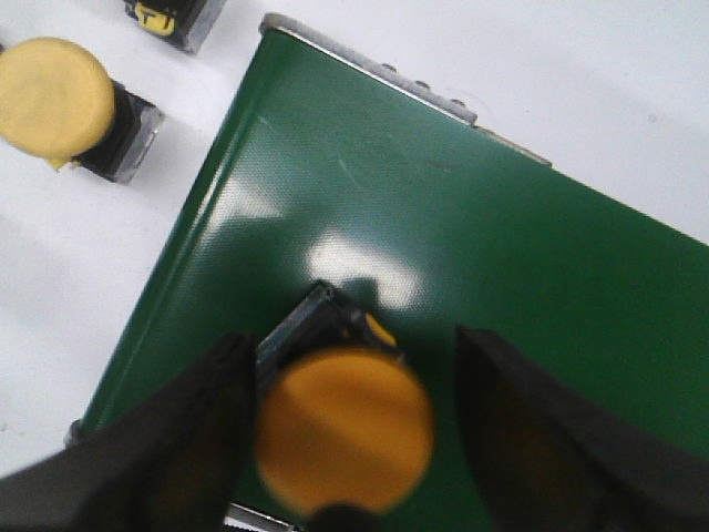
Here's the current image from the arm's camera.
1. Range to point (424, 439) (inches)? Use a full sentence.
From the lens, point (424, 439) is about 5.0 in away.
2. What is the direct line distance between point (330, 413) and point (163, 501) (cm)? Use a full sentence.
The segment joining point (330, 413) and point (163, 501) has a length of 5.4 cm.
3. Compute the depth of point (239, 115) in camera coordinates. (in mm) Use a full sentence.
The depth of point (239, 115) is 185 mm.
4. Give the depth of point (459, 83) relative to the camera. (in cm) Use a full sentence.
Point (459, 83) appears at a camera distance of 26.3 cm.
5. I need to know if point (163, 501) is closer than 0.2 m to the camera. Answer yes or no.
yes
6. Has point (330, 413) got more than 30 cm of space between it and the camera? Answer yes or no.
no
